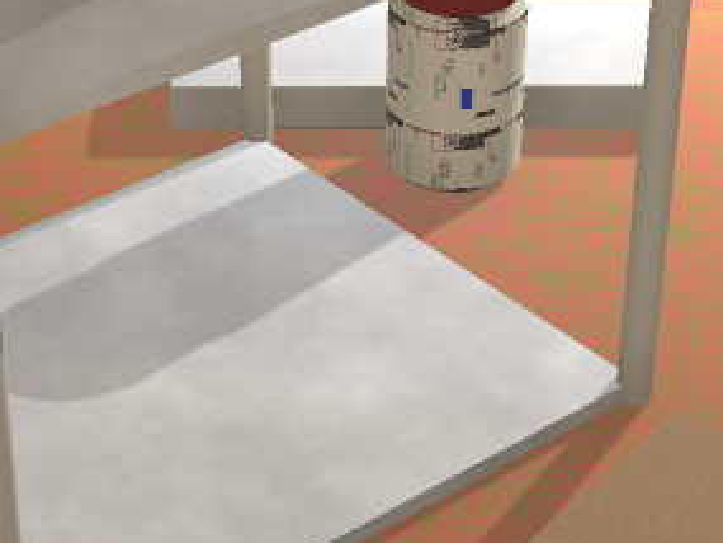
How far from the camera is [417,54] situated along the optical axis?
3.315 feet

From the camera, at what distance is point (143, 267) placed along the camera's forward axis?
0.982 m

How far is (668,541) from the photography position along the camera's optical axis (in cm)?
74.8

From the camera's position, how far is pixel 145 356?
92.7cm

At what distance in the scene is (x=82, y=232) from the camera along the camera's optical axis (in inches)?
39.58

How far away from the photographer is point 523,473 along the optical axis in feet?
2.885

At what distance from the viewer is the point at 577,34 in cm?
113.3

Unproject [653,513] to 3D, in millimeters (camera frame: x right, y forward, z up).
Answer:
(99, 760, -82)

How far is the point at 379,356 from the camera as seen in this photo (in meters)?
0.929

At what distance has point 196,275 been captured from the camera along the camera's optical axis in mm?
977
